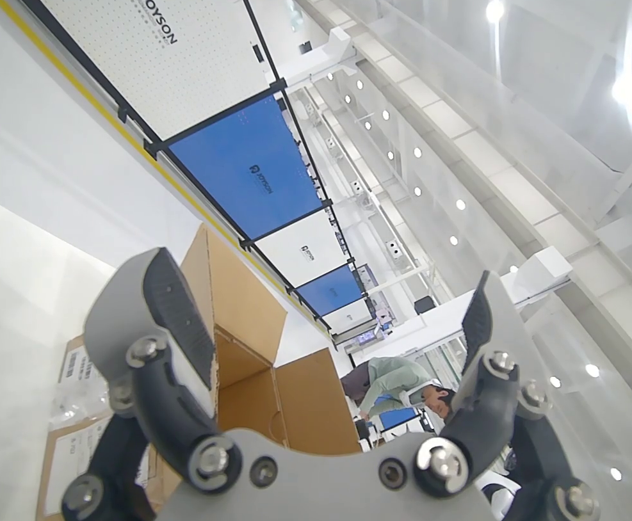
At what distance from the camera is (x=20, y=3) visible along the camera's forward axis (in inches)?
59.63

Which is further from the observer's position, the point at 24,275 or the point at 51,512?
the point at 24,275

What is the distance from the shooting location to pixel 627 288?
4.033m

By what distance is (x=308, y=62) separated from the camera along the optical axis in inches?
268.50

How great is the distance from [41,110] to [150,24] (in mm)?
795

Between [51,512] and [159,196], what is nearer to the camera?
[51,512]

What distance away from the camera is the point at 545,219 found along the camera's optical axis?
15.758 feet

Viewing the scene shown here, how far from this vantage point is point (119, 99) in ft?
6.507

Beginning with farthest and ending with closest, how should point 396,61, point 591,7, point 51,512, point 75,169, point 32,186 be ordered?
1. point 396,61
2. point 591,7
3. point 75,169
4. point 32,186
5. point 51,512

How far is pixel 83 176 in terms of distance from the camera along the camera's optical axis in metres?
1.539

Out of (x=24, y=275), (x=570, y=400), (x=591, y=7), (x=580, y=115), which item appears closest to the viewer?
(x=24, y=275)

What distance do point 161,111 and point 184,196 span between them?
0.687m

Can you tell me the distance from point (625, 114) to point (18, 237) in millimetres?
5595

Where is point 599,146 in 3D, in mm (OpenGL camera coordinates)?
(3985, 1606, -3946)

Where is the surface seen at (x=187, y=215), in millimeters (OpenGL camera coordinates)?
(-1051, 371, -2520)

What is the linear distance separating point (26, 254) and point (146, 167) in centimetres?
208.0

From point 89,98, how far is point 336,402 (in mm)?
2313

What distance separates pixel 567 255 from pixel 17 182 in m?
6.064

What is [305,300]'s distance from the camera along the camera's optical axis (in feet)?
15.641

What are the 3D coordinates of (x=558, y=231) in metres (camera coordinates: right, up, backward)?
(3.893, 0.467, -4.685)

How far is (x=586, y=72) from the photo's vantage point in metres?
3.660

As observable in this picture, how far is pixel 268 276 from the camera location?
3.936 metres

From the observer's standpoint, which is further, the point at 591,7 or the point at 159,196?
the point at 591,7
